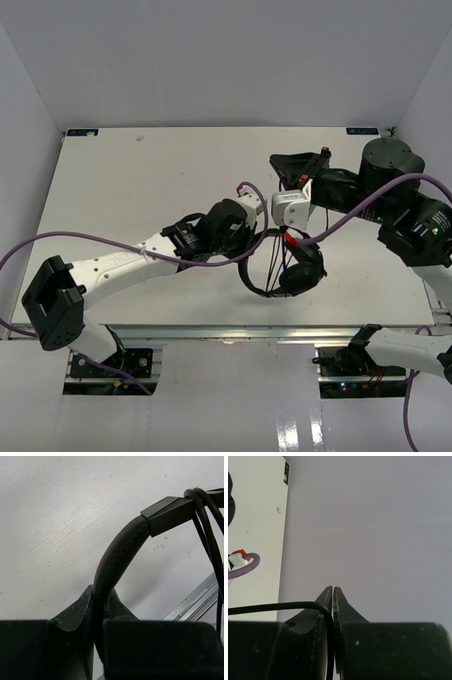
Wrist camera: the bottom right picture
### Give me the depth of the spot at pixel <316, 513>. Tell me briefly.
Depth: 82.2 cm.

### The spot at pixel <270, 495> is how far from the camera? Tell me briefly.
I'd say 76.4 cm.

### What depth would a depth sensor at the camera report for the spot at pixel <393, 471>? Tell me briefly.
Its depth is about 73.7 cm.

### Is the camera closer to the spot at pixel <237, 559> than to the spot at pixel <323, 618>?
Nope

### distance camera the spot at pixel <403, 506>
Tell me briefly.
70.6 cm or so.

